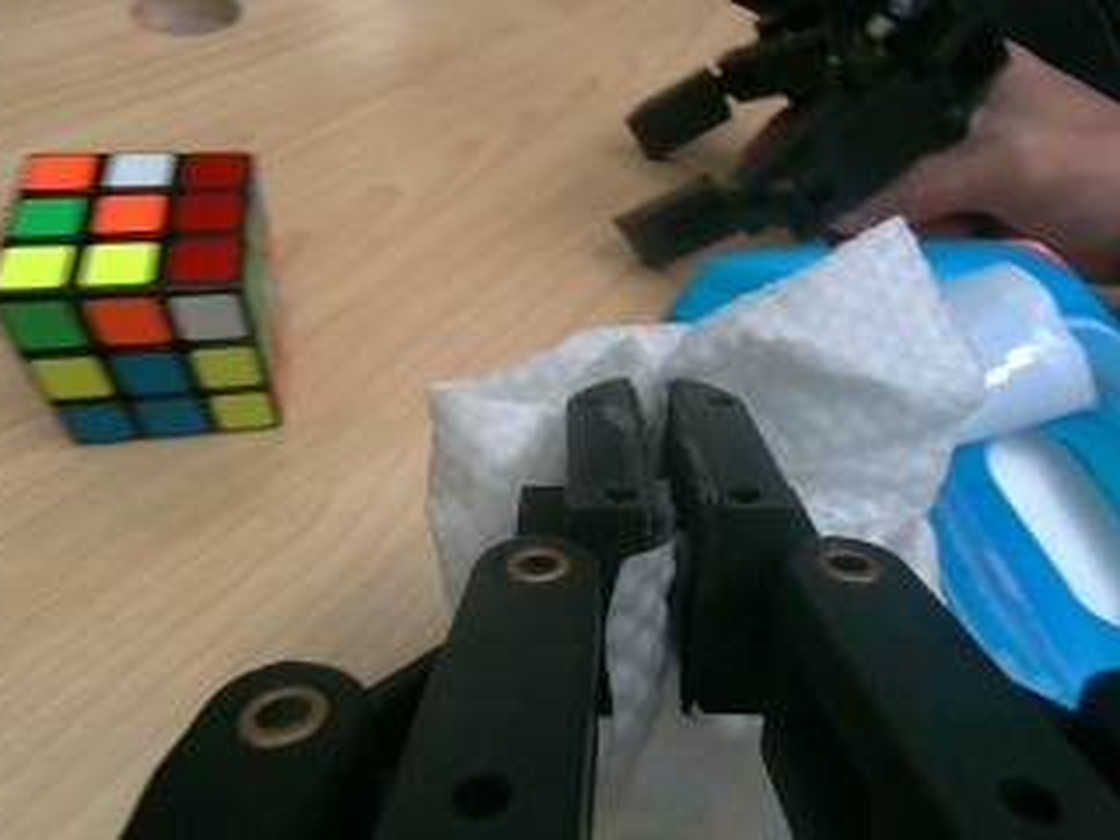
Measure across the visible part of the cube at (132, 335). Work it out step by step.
Actual size ≈ 7.5 cm
Edge pixels: (126, 155), (136, 435)
Size in pixels = √((136 − 126)² + (435 − 155)²) = 280 px
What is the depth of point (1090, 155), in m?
0.24
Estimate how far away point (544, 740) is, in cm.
5.2
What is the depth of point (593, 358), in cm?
12.9
